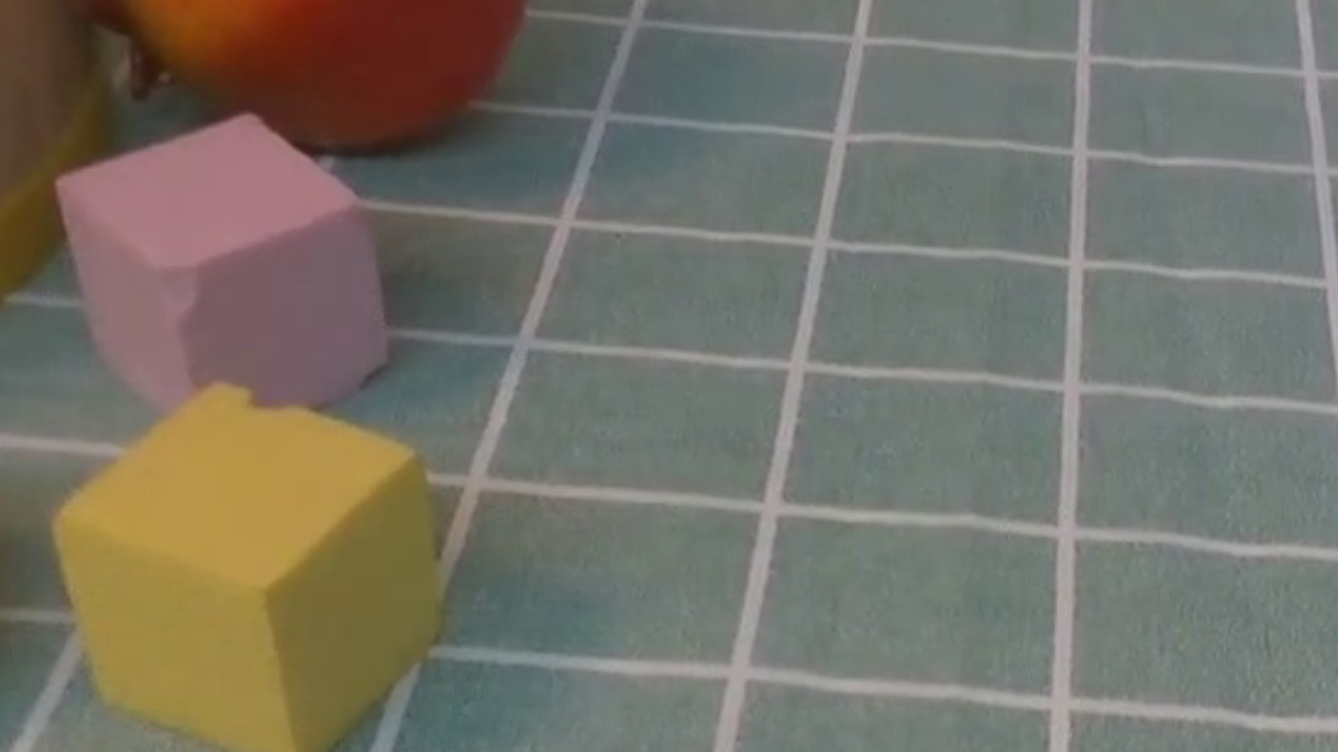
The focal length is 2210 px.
Planning a pinch grasp on the yellow block: how wide is it? Reply in plain English.
Answer: The estimated width of the yellow block is 53 mm.
